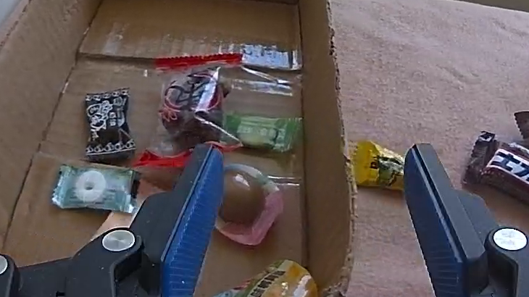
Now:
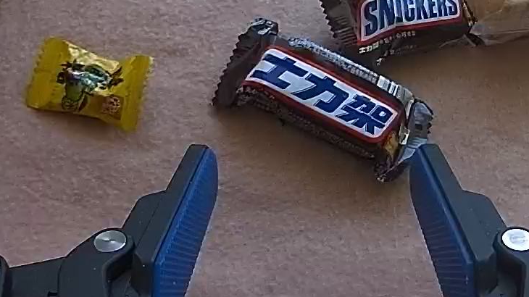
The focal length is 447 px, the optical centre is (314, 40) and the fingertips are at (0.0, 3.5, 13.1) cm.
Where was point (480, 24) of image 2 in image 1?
out of view
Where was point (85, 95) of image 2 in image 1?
[395, 176]
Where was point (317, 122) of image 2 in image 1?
[527, 190]
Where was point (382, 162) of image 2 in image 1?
out of view
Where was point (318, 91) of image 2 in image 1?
[527, 172]
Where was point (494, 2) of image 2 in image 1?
out of view
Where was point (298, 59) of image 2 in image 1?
[514, 154]
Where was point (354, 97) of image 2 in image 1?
out of view
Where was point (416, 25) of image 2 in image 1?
out of view
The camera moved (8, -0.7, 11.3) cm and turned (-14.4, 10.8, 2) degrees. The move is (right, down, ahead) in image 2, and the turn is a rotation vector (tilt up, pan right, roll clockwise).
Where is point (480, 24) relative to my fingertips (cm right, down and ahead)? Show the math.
Match in image 1: out of view, so can't triangulate
Depth ≈ 19.6 cm
Right of the camera ≈ 7.6 cm
Down from the camera ≈ -0.7 cm
Offset = (right, down, depth) - fingertips = (7.6, -0.7, 19.6) - (0.0, 3.5, 13.1) = (7.6, -4.2, 6.5) cm
Between the fingers? no
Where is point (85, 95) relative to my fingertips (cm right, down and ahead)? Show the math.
Match in image 1: (395, 176)
Lens distortion: too large to triangulate
Depth ≈ 14.1 cm
Right of the camera ≈ -8.0 cm
Down from the camera ≈ 2.0 cm
Offset = (right, down, depth) - fingertips = (-8.0, 2.0, 14.1) - (0.0, 3.5, 13.1) = (-8.0, -1.5, 1.0) cm
Between the fingers? no
